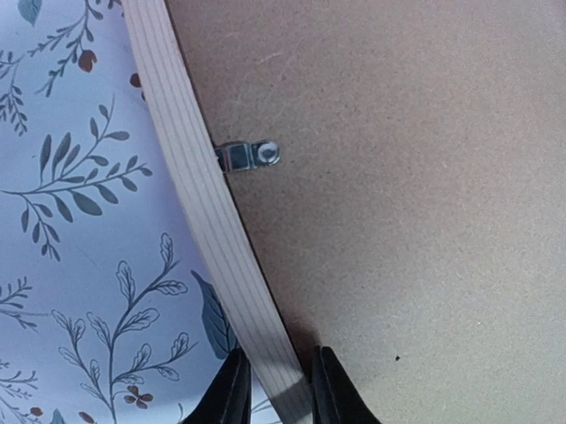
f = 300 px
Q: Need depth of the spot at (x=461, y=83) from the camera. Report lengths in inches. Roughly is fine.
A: Approximately 4 inches
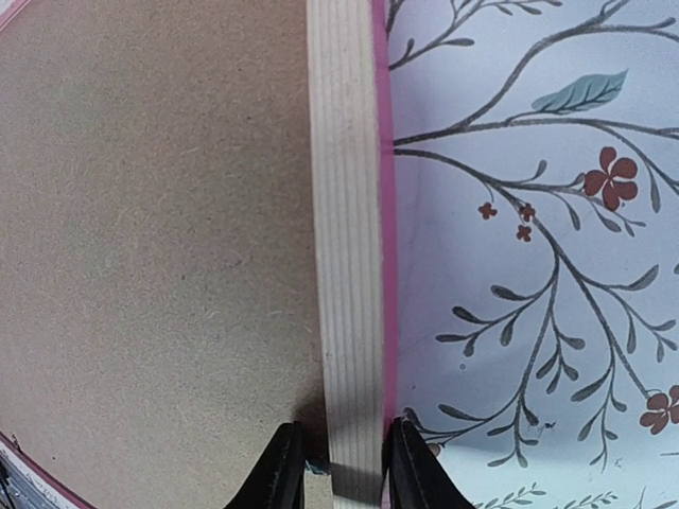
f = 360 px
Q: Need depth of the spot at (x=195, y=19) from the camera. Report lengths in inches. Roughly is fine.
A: Approximately 4 inches
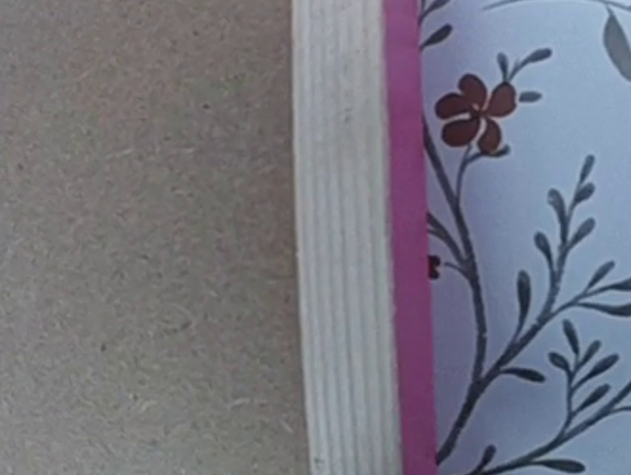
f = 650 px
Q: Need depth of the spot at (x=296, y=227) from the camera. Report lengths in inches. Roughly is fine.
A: Approximately 4 inches
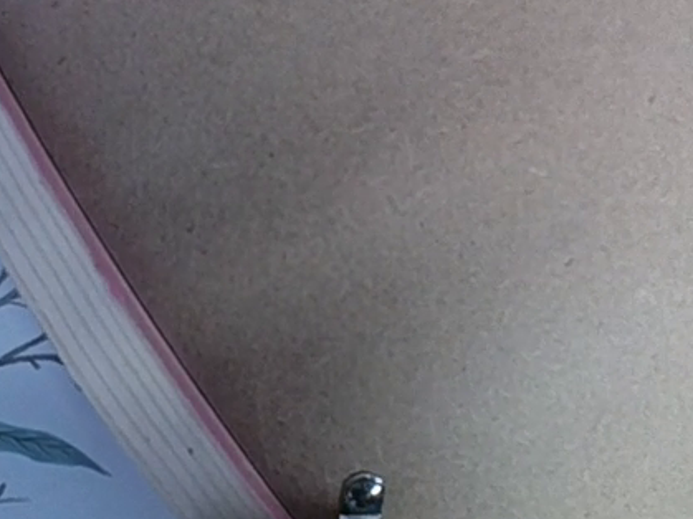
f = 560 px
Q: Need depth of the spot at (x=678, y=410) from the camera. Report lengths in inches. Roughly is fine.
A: Approximately 4 inches
